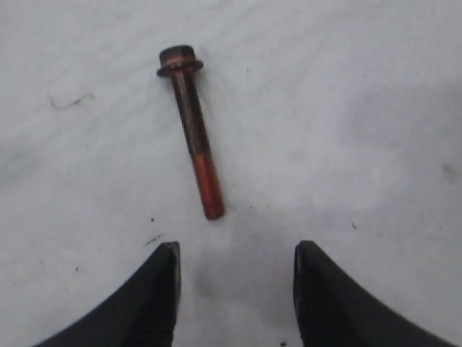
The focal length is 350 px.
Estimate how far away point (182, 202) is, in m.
0.17
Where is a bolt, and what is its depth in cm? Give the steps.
Pixel: (192, 131)
Opposite edges: (172, 47), (220, 188)
Span in the image = sqrt((220 - 172)**2 + (188 - 47)**2) = 149 px
Real span ~ 6.6 cm
Distance from the camera = focal length * real span / span in the image = 350 * 6.6 / 149 = 15.5 cm
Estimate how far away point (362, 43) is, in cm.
16.1
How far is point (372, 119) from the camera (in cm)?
16.3
